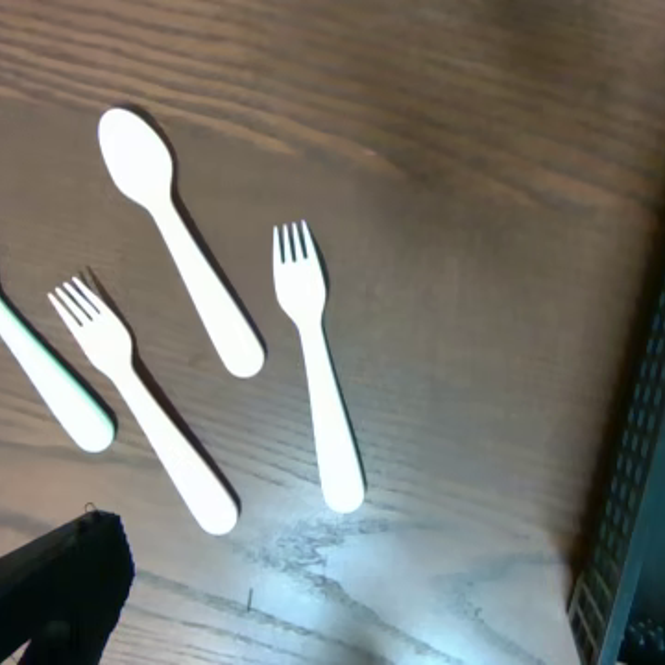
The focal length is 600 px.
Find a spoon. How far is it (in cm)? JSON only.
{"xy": [180, 259], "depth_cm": 32.9}
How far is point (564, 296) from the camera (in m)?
0.330
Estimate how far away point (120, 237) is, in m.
0.332
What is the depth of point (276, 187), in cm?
33.2
